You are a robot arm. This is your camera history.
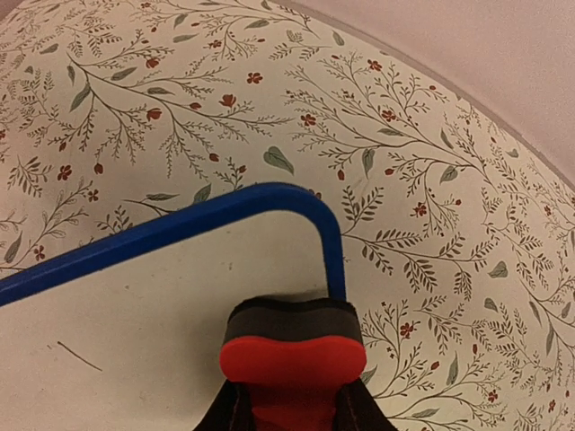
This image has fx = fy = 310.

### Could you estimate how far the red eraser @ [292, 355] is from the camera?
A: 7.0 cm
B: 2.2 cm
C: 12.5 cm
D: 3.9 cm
A

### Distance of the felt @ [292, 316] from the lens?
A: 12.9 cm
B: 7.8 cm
B

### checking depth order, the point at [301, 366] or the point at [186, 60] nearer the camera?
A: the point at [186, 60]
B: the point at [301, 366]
B

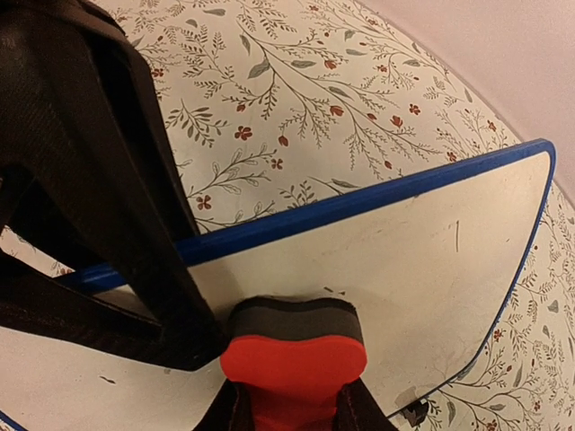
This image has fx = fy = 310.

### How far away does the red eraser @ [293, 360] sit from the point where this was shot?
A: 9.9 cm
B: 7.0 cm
B

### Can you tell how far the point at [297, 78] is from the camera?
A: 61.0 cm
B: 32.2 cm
B

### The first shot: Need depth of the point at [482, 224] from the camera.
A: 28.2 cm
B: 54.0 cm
A

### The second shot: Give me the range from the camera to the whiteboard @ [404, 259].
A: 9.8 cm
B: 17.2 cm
A

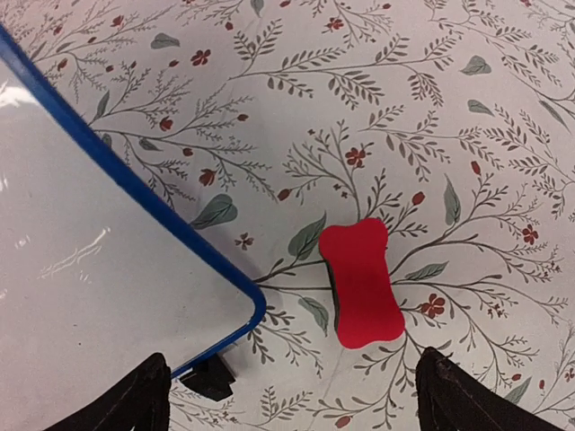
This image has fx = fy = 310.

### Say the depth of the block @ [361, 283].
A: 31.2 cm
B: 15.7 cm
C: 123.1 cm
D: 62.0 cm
B

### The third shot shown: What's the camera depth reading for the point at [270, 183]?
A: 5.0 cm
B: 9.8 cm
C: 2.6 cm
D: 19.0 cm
D

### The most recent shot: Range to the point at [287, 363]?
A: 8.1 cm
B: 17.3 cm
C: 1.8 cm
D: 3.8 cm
B

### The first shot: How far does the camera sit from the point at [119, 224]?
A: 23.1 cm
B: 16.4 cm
A

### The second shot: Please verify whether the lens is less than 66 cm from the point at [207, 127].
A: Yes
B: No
A

